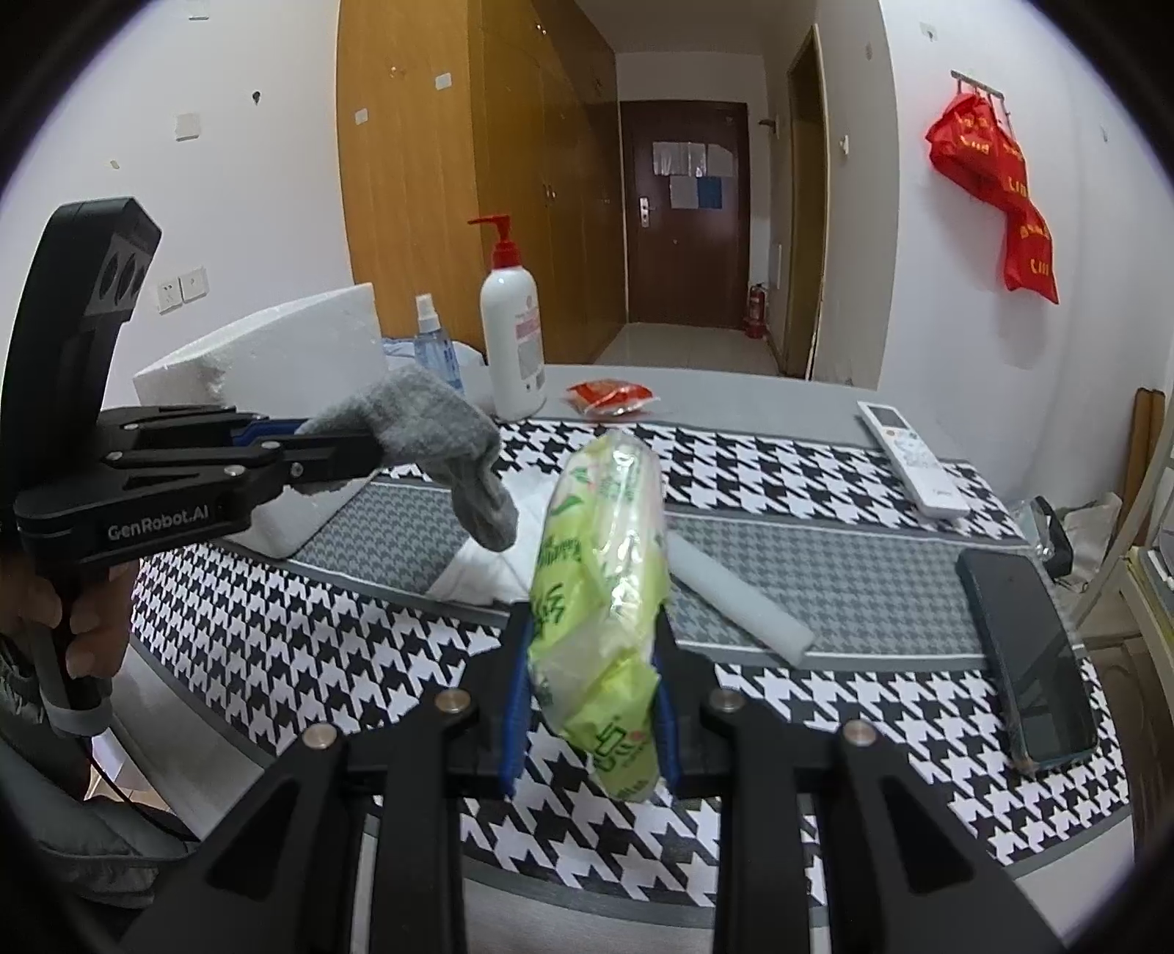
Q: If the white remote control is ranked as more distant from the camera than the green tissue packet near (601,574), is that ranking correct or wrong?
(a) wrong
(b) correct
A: (b)
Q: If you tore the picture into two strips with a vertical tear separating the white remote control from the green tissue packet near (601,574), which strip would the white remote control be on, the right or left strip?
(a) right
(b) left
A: (a)
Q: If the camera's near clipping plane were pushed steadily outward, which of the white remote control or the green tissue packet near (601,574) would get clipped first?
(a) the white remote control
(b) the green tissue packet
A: (b)
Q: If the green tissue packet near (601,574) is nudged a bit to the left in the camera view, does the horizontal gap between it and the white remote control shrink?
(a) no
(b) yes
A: (a)
